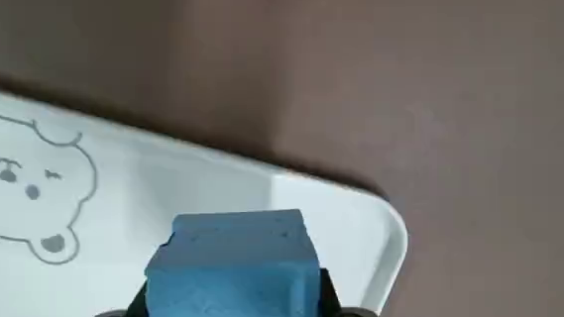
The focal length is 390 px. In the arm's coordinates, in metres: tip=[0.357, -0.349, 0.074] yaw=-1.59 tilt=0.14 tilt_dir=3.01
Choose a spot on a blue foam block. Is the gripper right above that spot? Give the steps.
Blue foam block: pixel (233, 294)
Going straight down, the gripper lands at: (242, 284)
Error right in the picture ≈ 0.000 m
Error up in the picture ≈ 0.020 m, ignoring height (the point only appears below the landing spot because of the viewpoint)
Picture right, in the arm's axes = (cos(yaw), sin(yaw)) = (cos(-1.59), sin(-1.59)) = (-0.019, -1.000)
Picture up, in the arm's axes = (-sin(yaw), cos(yaw)) = (1.000, -0.019)
Move = error right * picture right + error up * picture up = 0.000 * (-0.019, -1.000) + 0.020 * (1.000, -0.019) = (0.020, 0.000) m
Goal = tip + move = (0.357, -0.349) + (0.020, 0.000) = (0.377, -0.349) m
Distance to move = sqrt(0.020^2 + 0.000^2) = 0.02000 m
Lined up (within 0.02 m)? 0.02000 >= 0.02, so no
